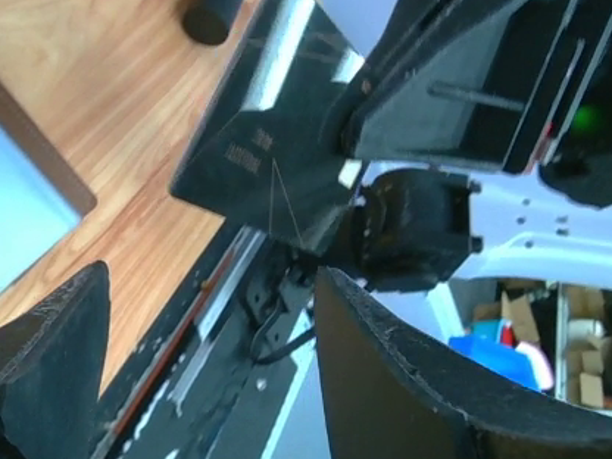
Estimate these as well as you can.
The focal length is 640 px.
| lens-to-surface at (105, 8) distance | 38 cm |
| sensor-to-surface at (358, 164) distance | 19 cm |
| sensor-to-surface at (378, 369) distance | 9 cm |
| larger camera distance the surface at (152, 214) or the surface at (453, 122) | the surface at (152, 214) |
